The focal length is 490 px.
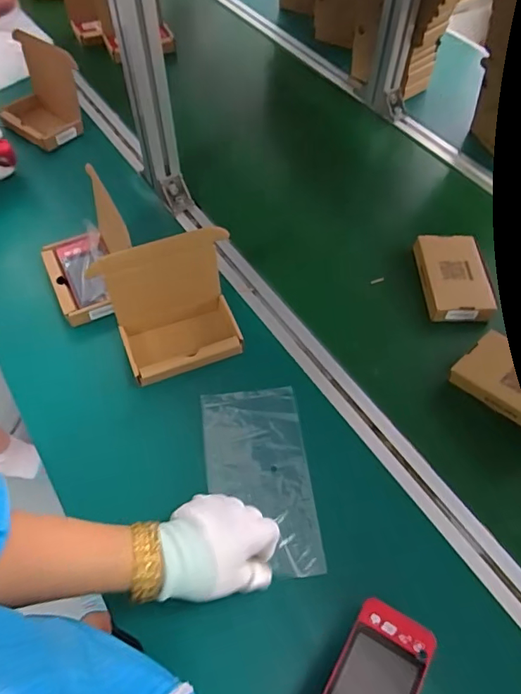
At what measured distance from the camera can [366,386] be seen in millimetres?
604

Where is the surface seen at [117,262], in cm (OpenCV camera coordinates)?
(-15.6, -9.2, 53.1)

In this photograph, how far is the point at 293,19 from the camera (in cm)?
121.8

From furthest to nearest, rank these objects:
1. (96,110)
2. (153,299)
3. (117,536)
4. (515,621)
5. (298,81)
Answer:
(298,81), (96,110), (153,299), (515,621), (117,536)

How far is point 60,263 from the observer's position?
66.4 cm

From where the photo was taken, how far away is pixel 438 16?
841 mm

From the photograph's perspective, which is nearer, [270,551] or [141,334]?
[270,551]

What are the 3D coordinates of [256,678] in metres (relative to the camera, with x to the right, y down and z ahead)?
(-0.004, 0.304, 0.447)

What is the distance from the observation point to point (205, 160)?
1073 mm

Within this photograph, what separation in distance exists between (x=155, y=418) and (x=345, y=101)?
0.797 m

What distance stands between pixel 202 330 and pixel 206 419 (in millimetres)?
115

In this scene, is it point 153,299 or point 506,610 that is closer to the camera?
point 506,610

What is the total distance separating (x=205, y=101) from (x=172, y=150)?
431 mm

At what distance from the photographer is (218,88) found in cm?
109.0

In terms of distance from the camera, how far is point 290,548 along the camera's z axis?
482mm

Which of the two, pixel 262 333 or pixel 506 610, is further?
pixel 262 333

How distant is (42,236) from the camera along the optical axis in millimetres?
736

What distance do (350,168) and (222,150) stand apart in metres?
0.285

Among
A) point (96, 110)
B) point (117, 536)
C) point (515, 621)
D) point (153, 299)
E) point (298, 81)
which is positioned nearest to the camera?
point (117, 536)

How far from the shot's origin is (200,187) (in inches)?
42.18

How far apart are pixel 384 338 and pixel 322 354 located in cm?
8.8

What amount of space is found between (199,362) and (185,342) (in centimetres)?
3.0

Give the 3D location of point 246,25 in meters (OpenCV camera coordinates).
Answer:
(-0.033, -0.770, 1.167)
